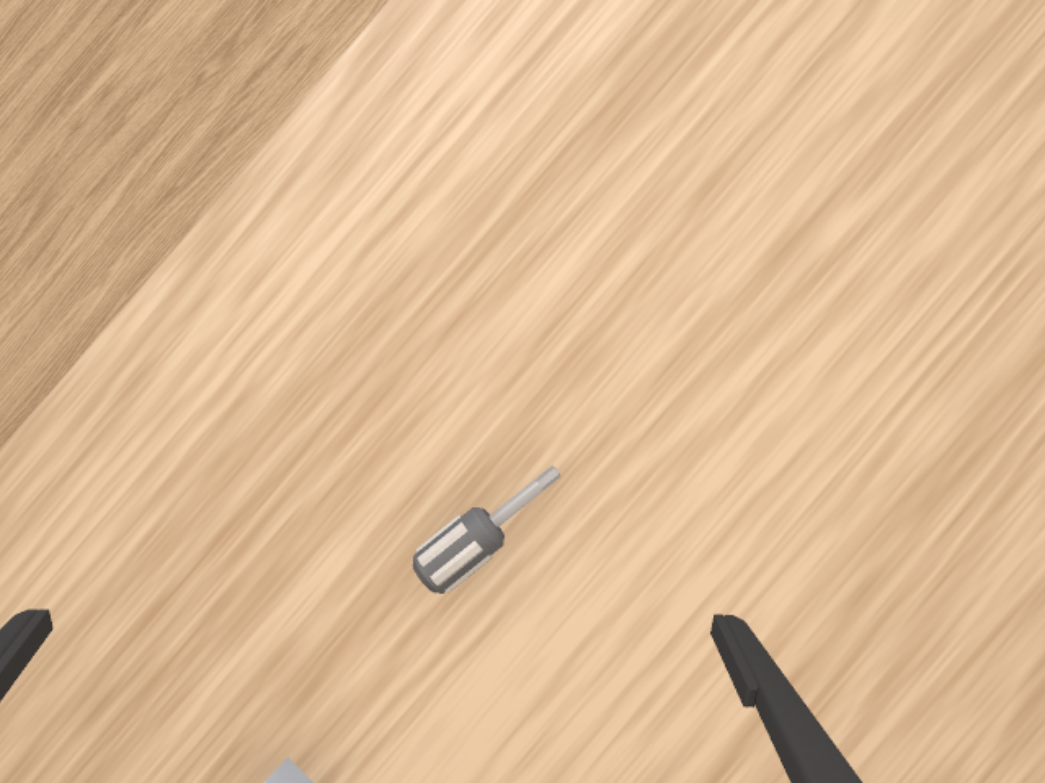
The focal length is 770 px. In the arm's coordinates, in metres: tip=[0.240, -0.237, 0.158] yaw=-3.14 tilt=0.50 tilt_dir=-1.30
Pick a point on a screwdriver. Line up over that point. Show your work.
Screwdriver: pixel (471, 540)
Spot straight below the gripper: (494, 523)
Offset right in the image ≈ -0.009 m
Offset up in the image ≈ -0.006 m
Image right, in the arm's axes = (cos(yaw), sin(yaw)) = (cos(-3.14), sin(-3.14)) = (-1.000, -0.002)
Image up, in the arm's axes = (-sin(yaw), cos(yaw)) = (0.002, -1.000)
Move = offset right × image right + offset up × image up = -0.009 × (-1.000, -0.002) + (-0.006) × (0.002, -1.000) = (0.009, 0.006) m
Goal = tip + move = (0.240, -0.237) + (0.009, 0.006) = (0.249, -0.231) m
Length of the move = √(0.009² + 0.006²) = 0.011 m
Lined up to begin with (within 0.02 m)? 0.011 < 0.02, so yes
